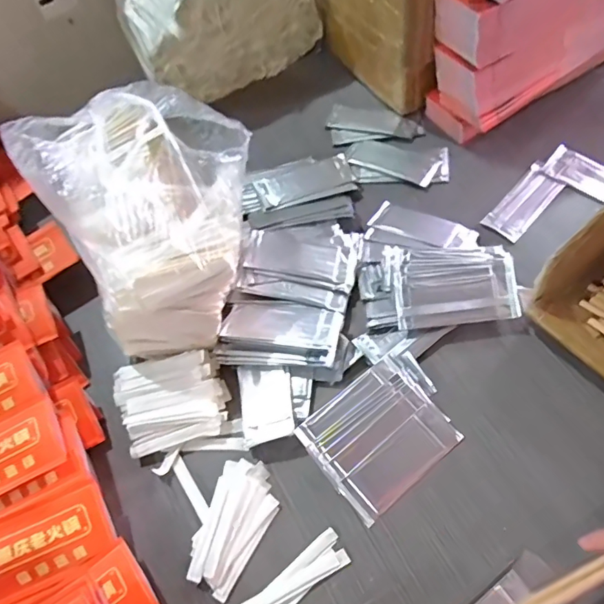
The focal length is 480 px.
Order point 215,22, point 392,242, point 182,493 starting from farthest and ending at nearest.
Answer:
point 215,22
point 392,242
point 182,493

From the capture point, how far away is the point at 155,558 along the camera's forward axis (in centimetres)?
41.9

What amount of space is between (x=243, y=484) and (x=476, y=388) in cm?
24.6

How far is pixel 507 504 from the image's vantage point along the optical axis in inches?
15.55

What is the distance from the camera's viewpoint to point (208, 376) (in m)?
0.50

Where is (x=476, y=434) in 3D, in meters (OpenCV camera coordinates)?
(0.168, 0.129, 0.432)

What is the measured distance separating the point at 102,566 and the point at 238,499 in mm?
125

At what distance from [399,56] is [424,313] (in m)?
0.34

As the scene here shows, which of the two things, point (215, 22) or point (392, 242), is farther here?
point (215, 22)

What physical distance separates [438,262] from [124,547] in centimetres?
41.2

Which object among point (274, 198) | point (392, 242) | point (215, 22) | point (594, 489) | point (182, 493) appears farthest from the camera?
point (215, 22)

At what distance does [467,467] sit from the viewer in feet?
1.36

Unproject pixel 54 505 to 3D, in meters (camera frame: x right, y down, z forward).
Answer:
(-0.224, 0.188, 0.427)

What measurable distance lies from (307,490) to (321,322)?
0.17m

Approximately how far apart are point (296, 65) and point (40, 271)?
0.47 metres

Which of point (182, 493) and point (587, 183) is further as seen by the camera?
point (587, 183)

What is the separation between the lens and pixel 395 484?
0.42 m

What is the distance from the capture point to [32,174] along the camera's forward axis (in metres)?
0.42

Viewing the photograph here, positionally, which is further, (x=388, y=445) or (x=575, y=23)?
(x=575, y=23)

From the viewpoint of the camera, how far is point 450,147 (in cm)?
64.4

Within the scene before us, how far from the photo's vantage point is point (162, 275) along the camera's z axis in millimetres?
447

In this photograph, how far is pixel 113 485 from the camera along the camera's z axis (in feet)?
1.55

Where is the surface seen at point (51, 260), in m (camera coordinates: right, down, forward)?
(-0.288, -0.041, 0.594)
